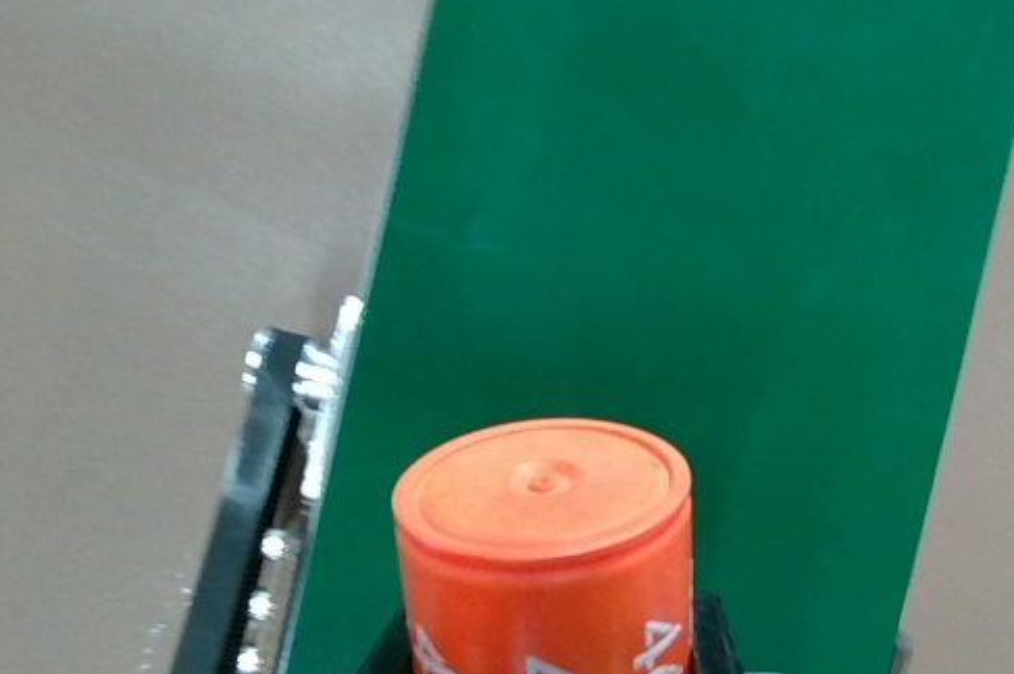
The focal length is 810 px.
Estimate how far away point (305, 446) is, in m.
0.21
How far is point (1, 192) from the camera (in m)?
0.23
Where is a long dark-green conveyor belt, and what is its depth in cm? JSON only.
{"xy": [731, 136], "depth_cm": 19.7}
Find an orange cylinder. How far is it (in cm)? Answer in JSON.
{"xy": [542, 595], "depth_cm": 11.0}
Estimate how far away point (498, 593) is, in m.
0.11
